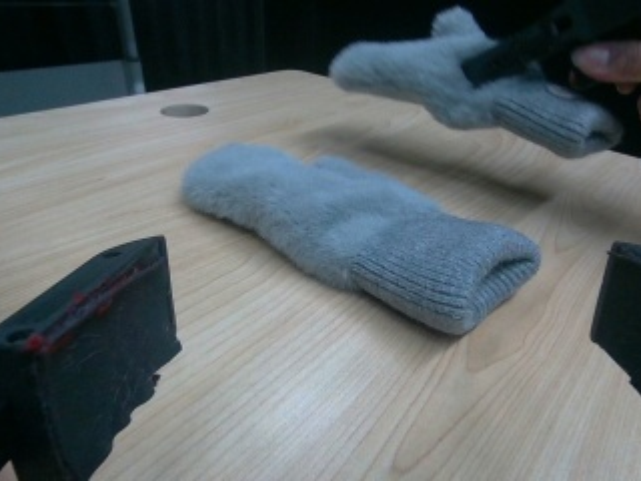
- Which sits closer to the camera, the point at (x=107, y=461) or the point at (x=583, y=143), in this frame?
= point at (x=107, y=461)
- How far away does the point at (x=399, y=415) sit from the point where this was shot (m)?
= 0.16
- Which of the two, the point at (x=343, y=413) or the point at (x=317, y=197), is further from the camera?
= point at (x=317, y=197)
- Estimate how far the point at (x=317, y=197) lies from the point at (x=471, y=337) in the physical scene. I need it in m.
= 0.11
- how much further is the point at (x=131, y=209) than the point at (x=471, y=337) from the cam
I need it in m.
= 0.09
